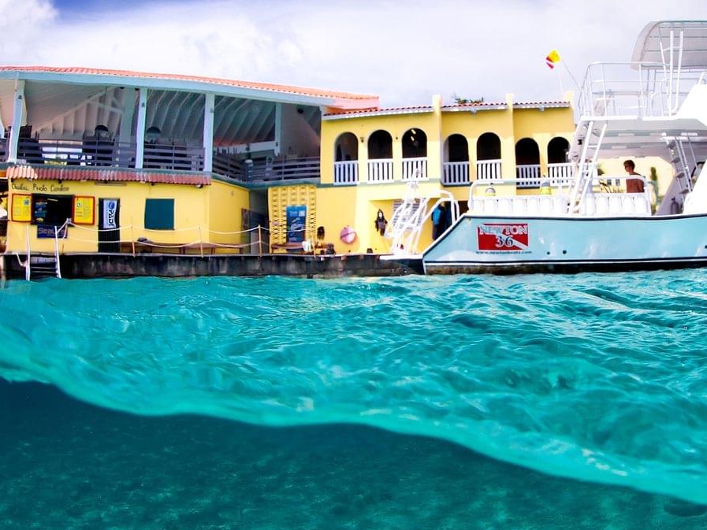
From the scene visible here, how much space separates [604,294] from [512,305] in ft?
7.55

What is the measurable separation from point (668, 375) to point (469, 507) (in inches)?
71.8

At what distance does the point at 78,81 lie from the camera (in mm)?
24369

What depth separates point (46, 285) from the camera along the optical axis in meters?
8.05

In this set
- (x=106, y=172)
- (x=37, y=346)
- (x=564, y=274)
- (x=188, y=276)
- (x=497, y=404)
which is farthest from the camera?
(x=106, y=172)

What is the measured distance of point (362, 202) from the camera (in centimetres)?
2584

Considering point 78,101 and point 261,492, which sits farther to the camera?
point 78,101

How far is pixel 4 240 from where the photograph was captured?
94.5 ft

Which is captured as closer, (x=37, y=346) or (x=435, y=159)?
(x=37, y=346)

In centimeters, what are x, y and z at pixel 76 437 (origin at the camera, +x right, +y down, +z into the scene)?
(-237, 150, 704)

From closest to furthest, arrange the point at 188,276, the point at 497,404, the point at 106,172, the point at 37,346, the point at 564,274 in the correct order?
1. the point at 497,404
2. the point at 37,346
3. the point at 564,274
4. the point at 188,276
5. the point at 106,172

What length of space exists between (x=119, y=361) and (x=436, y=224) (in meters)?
15.7

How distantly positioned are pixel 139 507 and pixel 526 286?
7426mm

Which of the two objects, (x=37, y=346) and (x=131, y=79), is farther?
(x=131, y=79)

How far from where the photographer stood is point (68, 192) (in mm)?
24046

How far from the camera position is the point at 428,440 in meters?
5.70

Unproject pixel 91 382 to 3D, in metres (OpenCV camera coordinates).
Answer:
(-2.00, 0.91, 6.26)

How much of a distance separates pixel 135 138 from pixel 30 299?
812 inches

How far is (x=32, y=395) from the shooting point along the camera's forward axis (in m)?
6.83

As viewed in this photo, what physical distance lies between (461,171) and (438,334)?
19.5 metres

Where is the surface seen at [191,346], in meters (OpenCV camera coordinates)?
(-1.26, 0.64, 6.28)

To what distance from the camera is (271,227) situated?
2707cm

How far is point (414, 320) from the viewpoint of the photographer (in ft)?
23.3
